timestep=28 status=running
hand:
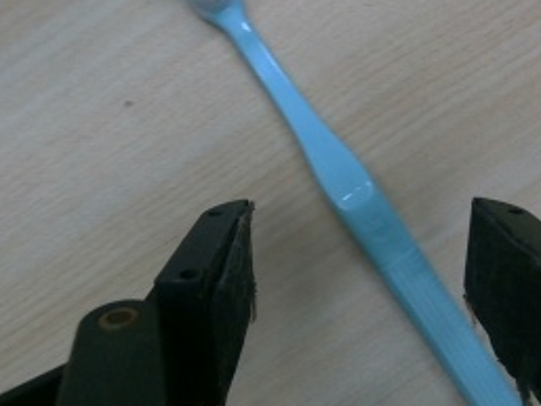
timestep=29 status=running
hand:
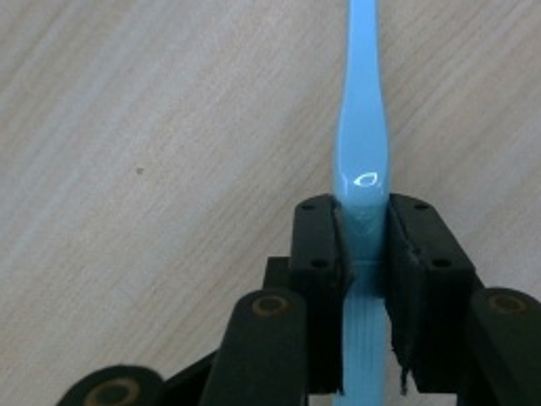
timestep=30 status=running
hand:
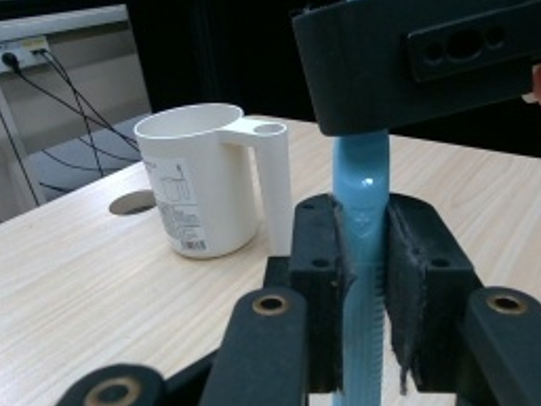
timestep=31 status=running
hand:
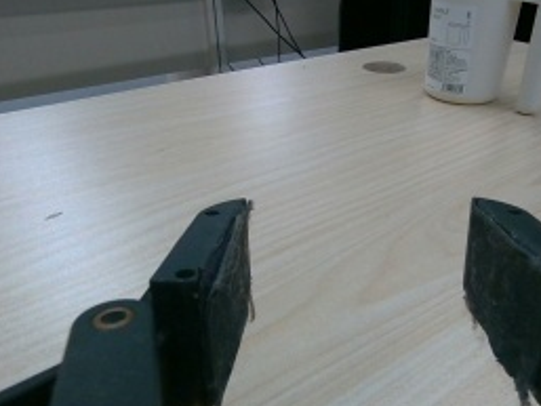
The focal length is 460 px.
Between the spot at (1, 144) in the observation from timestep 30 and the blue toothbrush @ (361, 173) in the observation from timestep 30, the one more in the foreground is the blue toothbrush @ (361, 173) in the observation from timestep 30.
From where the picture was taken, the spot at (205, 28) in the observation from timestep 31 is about 1.573 meters away.
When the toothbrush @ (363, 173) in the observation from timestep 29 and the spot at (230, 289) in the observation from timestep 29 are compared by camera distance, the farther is the spot at (230, 289) in the observation from timestep 29.
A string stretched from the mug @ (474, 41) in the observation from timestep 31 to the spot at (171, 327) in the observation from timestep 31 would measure 0.371 meters.
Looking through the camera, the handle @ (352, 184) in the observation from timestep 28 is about 0.119 meters away.
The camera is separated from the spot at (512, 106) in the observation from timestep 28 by 0.120 meters.
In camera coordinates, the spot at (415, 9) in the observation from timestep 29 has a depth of 0.108 meters.
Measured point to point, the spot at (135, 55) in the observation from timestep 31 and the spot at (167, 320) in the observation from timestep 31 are 1.554 meters apart.
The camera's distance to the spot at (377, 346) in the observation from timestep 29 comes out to 0.096 meters.
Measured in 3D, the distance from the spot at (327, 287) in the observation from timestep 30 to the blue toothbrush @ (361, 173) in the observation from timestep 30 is 0.027 meters.
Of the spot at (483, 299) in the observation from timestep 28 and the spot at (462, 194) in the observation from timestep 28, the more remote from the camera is the spot at (462, 194) in the observation from timestep 28.
